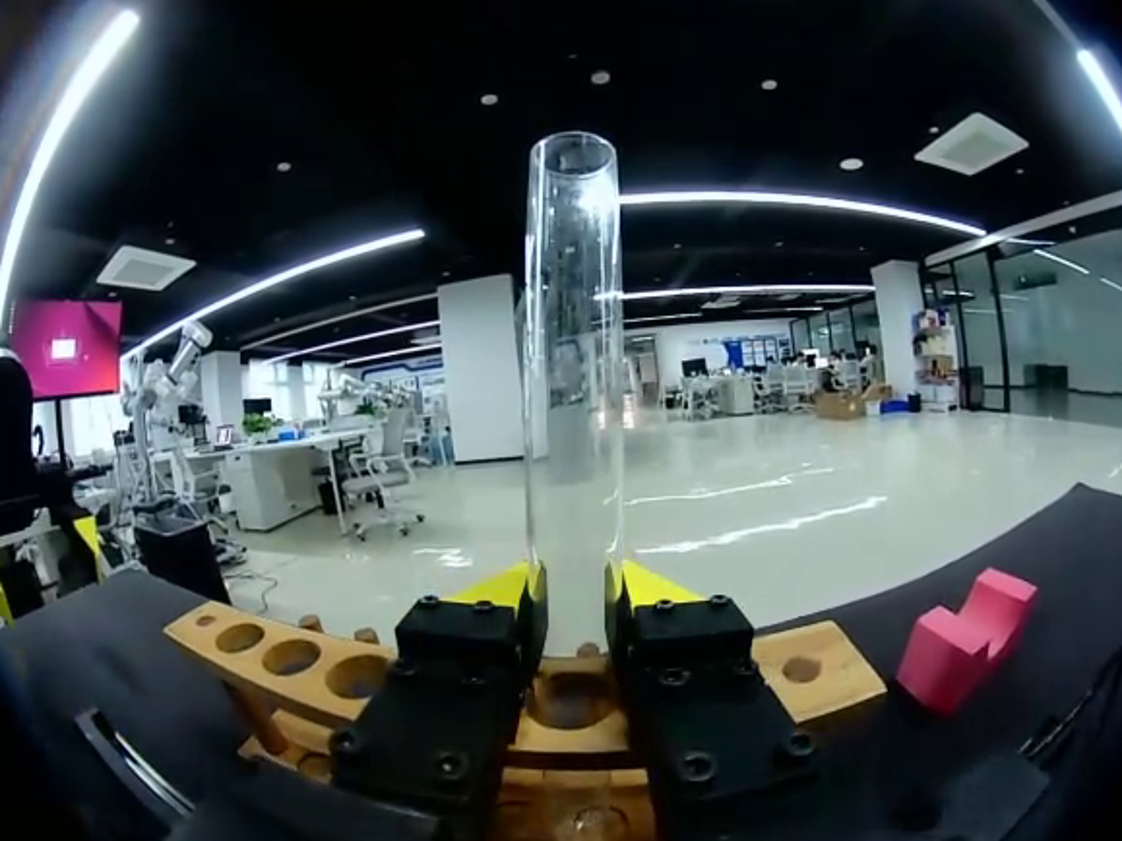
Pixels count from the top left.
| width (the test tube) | 2.2 centimetres |
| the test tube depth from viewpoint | 9.0 centimetres |
